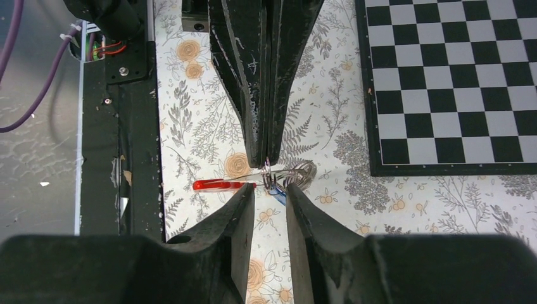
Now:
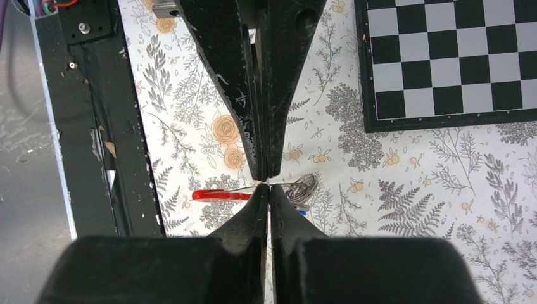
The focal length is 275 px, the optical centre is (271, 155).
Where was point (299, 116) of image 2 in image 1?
[308, 158]
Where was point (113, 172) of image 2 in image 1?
[126, 199]
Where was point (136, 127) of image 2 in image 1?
[154, 159]
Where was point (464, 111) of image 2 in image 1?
[466, 161]
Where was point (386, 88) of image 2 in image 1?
[390, 136]
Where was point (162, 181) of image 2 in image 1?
[171, 212]
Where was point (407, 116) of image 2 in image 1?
[411, 162]
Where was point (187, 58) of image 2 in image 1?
[209, 101]
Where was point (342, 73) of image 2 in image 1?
[349, 121]
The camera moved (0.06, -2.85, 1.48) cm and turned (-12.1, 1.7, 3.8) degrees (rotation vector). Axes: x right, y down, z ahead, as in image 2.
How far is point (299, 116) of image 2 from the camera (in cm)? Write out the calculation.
Same point in image 1: (308, 158)
Lens distortion: small
Without the rotation = (308, 158) rotated by (12.1, -1.7, -3.8) degrees = (299, 97)
Parallax in y = 97 - 116 = -19 px
Pixels from centre = 97 - 155 = -58 px
Depth = (focal length * move down - pixels from centre * move ahead) / parallax = (275 * (-2.85) - (-58) * 1.48) / (-19) = (-783.75 - (-85.84)) / (-19) = -697.91 / (-19) = 36.7 cm
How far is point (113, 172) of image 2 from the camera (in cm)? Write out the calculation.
Same point in image 1: (126, 199)
Lens distortion: small
Without the rotation = (126, 199) rotated by (12.1, -1.7, -3.8) degrees = (119, 151)
Parallax in y = 151 - 172 = -21 px
Pixels from centre = 151 - 155 = -4 px
Depth = (focal length * move down - pixels from centre * move ahead) / parallax = (275 * (-2.85) - (-4) * 1.48) / (-21) = (-783.75 - (-5.92)) / (-21) = -777.83 / (-21) = 37.0 cm
